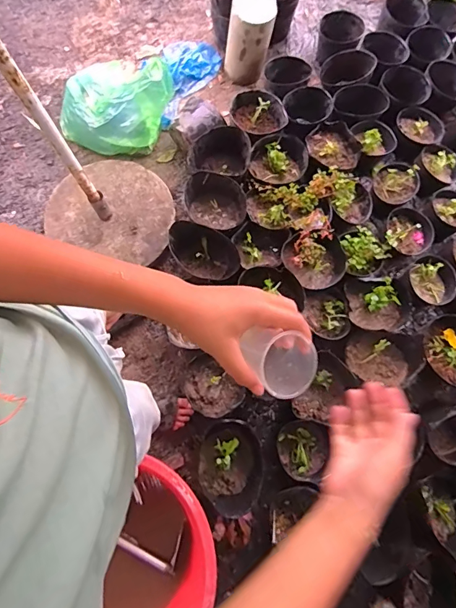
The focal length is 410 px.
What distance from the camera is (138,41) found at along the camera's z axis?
152.9 cm

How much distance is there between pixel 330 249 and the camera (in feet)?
4.09

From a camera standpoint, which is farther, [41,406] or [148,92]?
[148,92]

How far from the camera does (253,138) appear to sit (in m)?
1.30

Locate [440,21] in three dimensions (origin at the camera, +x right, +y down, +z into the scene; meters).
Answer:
(0.826, -1.099, 1.486)

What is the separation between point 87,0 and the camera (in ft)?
5.13

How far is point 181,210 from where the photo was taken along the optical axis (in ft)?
4.63

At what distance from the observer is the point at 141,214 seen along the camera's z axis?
1311mm

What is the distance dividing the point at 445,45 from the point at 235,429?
5.208 ft

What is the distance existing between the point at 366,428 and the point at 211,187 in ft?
3.20

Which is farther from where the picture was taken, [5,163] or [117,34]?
[117,34]

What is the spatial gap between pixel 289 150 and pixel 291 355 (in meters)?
1.09

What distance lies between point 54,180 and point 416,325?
4.314ft

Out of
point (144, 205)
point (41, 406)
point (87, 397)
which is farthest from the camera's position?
point (144, 205)

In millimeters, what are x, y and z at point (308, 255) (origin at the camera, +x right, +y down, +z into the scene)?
(241, -151, 1216)

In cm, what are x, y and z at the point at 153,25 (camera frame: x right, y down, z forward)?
(-30.6, -114.7, 155.6)

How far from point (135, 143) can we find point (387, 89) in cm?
93.8

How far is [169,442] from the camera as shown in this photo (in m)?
1.23

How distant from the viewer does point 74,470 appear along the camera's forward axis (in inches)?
10.98

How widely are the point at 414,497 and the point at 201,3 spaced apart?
6.317 feet

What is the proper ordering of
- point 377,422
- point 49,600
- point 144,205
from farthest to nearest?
point 144,205, point 377,422, point 49,600

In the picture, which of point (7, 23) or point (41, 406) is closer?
point (41, 406)

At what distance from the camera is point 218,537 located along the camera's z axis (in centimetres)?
118.7
